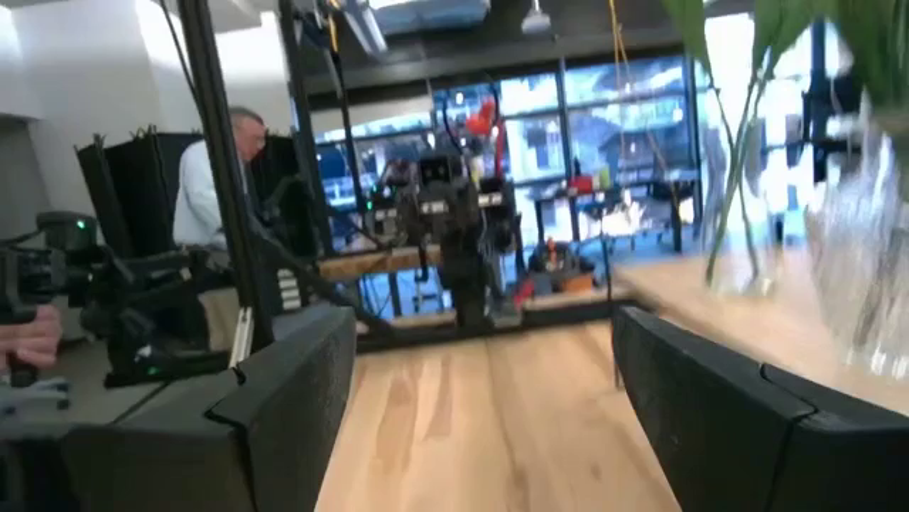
- Relative to my gripper, is the vase @ <740, 218> on the left or the right?
- right
- fingertips to the vase @ <740, 218>, forward component along the gripper's pointing direction only (centimetres)?
- 27 centimeters
